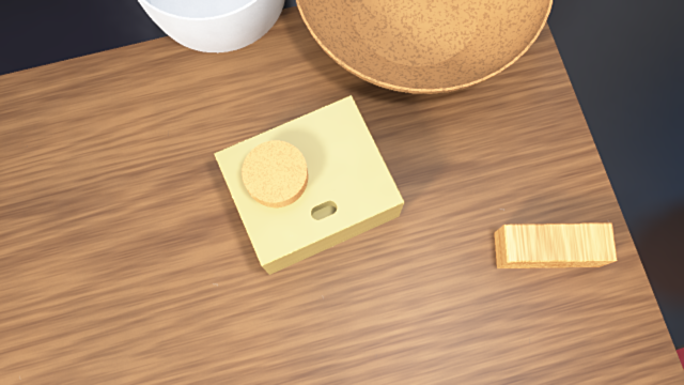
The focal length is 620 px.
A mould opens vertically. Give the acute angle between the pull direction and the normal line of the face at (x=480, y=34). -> Around 35 deg
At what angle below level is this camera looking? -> Around 75 deg
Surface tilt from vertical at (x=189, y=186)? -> Around 90 deg
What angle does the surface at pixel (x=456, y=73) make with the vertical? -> Around 49 deg
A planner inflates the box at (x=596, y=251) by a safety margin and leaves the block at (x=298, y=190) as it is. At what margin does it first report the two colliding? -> Around 6 cm
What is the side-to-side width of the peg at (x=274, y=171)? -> Around 4 cm
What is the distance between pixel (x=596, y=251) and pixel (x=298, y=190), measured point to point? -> Around 18 cm
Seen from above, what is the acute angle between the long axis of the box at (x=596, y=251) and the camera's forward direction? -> Around 90 deg
